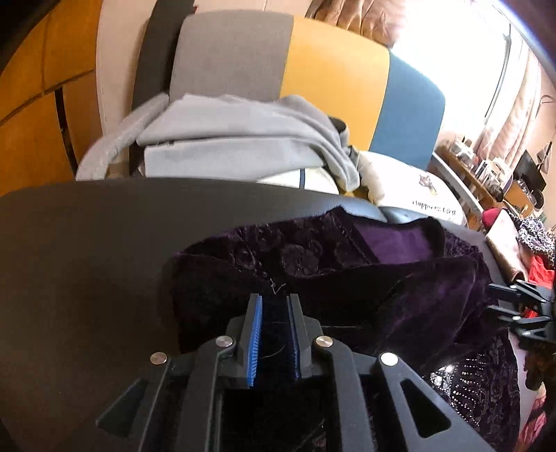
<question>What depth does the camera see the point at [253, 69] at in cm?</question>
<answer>51.5 cm.</answer>
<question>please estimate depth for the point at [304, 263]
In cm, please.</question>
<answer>16.5 cm.</answer>
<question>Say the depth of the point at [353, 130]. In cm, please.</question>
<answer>65.9 cm.</answer>
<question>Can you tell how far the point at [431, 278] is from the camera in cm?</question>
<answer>16.0 cm.</answer>
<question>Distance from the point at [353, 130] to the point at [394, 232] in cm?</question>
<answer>59.9 cm.</answer>
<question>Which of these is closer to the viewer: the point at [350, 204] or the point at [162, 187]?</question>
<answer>The point at [162, 187].</answer>
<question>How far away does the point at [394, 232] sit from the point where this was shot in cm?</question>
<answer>22.4 cm.</answer>
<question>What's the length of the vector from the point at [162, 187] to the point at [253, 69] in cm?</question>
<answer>56.4 cm.</answer>
